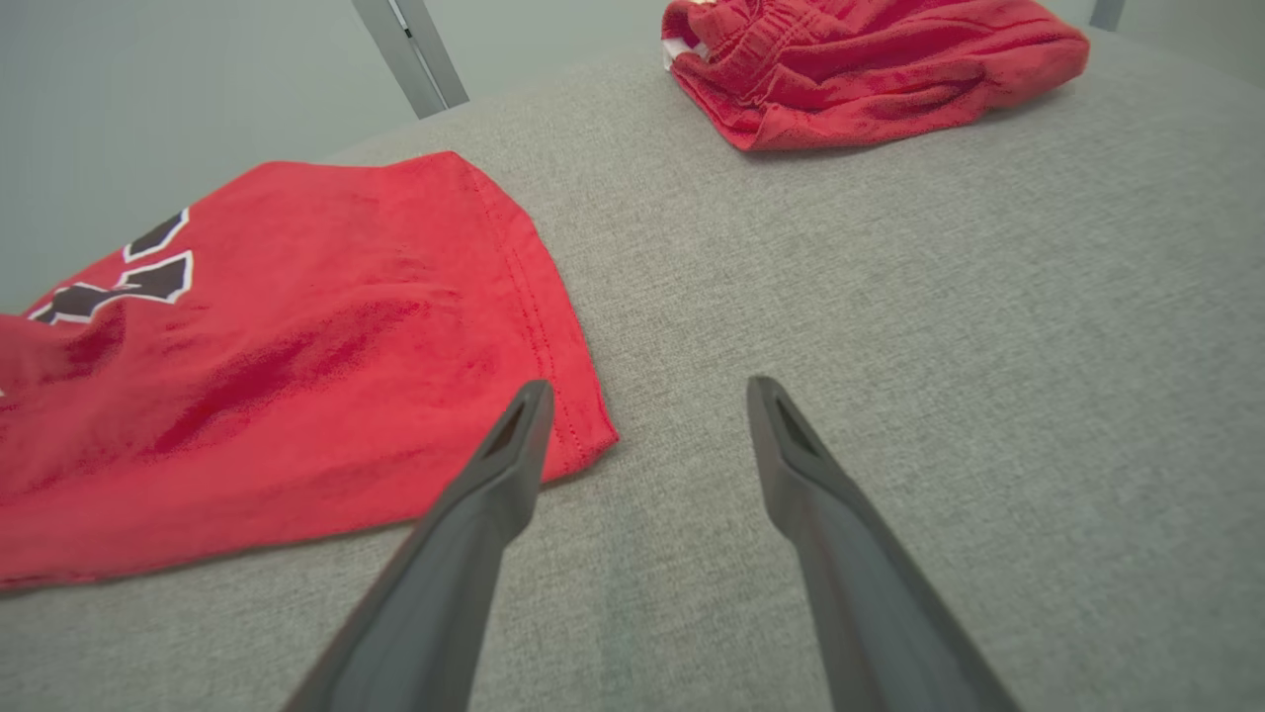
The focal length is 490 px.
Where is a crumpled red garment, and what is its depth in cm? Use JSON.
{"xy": [869, 59], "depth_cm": 20.1}
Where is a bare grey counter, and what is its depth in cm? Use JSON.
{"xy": [987, 345], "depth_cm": 14.0}
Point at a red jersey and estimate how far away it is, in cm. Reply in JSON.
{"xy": [296, 327], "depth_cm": 15.9}
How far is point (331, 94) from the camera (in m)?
0.569
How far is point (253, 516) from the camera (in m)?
0.146
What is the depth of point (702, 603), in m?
0.118
